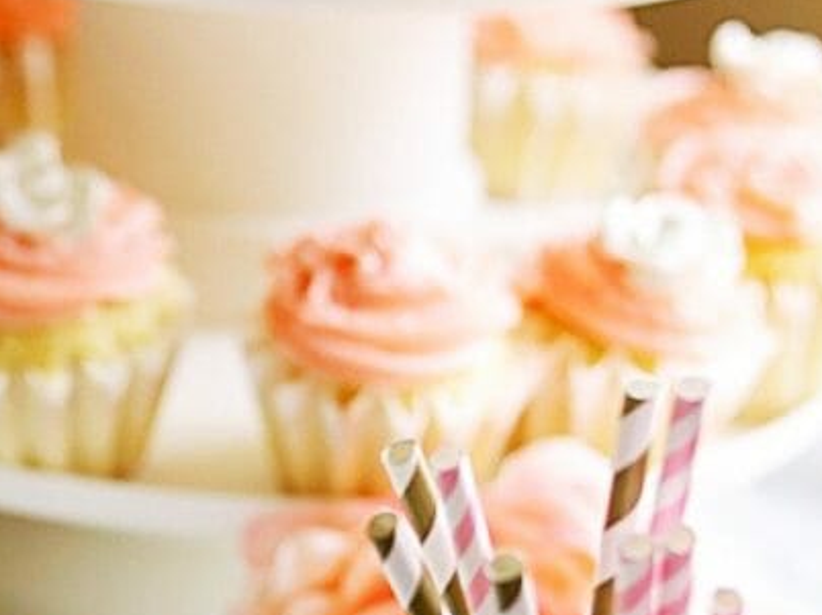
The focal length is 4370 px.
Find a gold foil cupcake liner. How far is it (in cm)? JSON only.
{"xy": [379, 417], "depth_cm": 104.1}
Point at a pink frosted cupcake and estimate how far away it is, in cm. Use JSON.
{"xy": [46, 313], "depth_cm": 106.6}
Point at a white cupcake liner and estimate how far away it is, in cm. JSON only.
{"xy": [41, 407], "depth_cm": 107.1}
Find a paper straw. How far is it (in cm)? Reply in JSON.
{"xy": [610, 544], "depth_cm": 79.4}
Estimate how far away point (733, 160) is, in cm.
111.6
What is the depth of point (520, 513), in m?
1.012
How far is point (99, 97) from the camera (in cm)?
116.6
